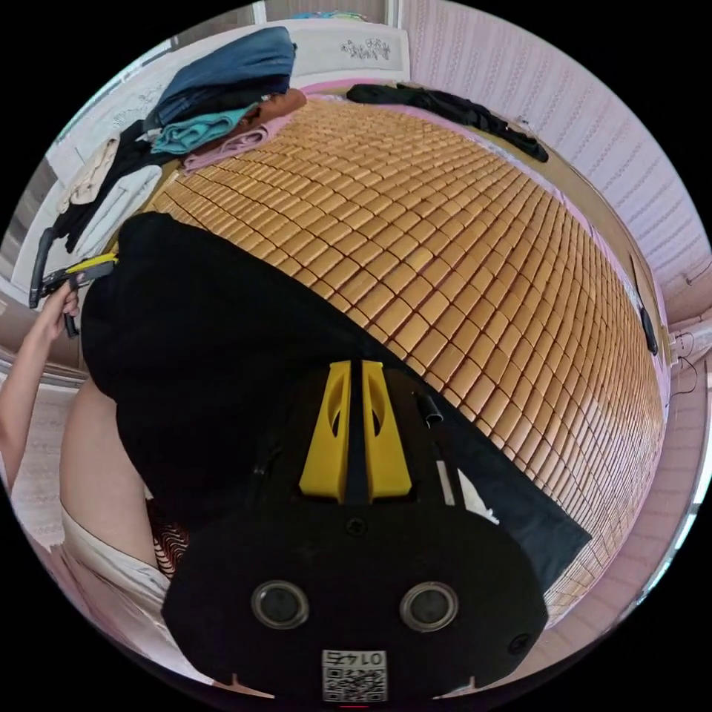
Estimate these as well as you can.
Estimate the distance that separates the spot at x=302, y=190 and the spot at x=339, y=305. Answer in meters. Best guess: 0.216m.
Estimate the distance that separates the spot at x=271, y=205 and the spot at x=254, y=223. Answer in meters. Best guess: 0.040m.
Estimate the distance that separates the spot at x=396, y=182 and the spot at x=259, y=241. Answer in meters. Best guess: 0.231m.
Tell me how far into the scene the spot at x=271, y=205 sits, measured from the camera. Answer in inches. Roughly 9.4in.
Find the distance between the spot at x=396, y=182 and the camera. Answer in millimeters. 253mm.
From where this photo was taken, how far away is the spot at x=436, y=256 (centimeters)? Its depth is about 23.0cm.
